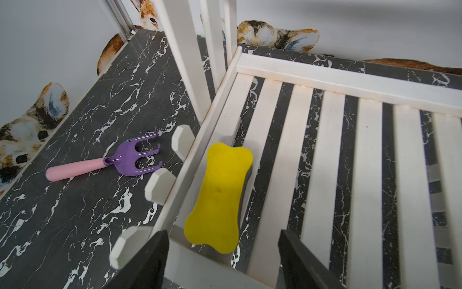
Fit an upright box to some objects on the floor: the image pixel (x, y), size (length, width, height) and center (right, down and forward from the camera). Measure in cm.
purple hand fork: [124, 159], [20.4, 6.8, 2.3], [-23.5, 3.2, 29.4] cm

